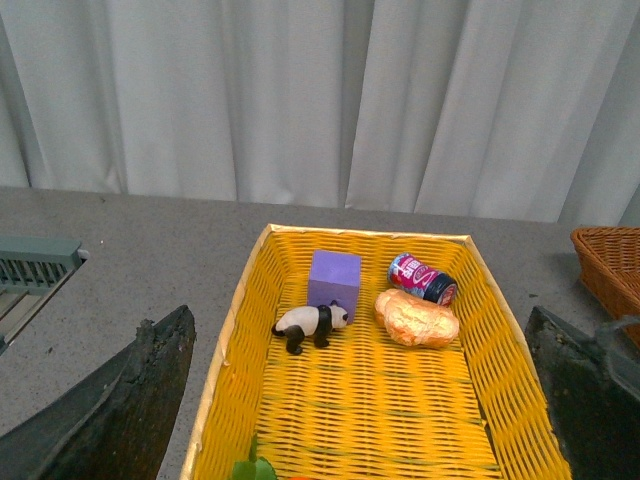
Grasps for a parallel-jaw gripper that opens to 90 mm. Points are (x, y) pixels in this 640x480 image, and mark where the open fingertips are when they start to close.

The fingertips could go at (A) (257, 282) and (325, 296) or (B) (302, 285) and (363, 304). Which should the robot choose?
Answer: B

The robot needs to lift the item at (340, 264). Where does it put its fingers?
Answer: [[297, 291], [362, 313]]

